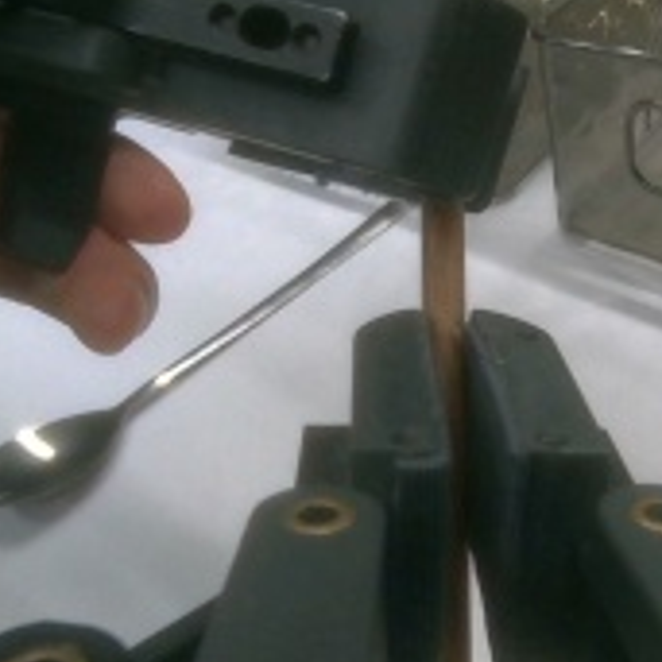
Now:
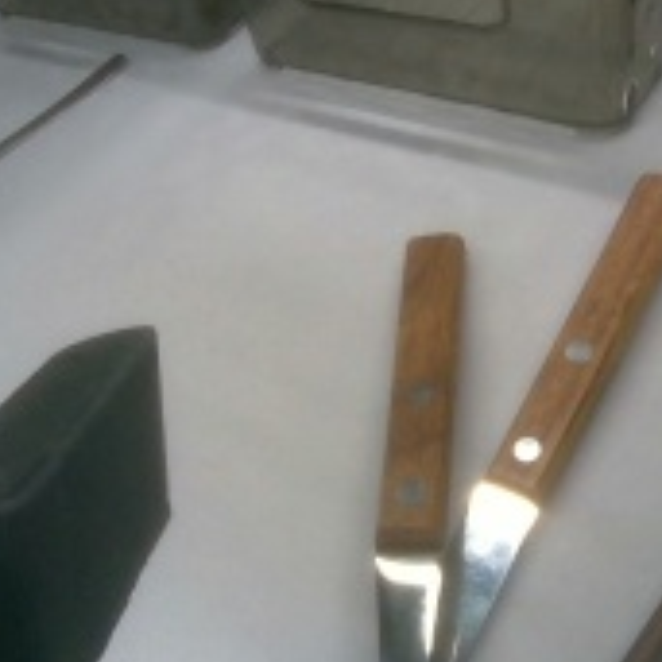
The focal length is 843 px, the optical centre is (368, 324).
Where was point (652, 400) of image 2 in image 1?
out of view
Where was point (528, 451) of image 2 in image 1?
out of view
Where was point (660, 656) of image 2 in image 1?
out of view
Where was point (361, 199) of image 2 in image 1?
out of view
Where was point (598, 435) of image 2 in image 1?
out of view
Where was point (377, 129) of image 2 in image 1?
out of view
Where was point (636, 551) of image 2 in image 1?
out of view
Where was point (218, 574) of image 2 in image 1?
out of view
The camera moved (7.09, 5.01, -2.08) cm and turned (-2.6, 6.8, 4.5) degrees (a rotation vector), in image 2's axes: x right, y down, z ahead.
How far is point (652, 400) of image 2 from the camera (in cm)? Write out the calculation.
In image 1: out of view, so can't triangulate
Depth ≈ 19.2 cm
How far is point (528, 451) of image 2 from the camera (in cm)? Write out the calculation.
In image 1: out of view, so can't triangulate
Depth ≈ 17.9 cm
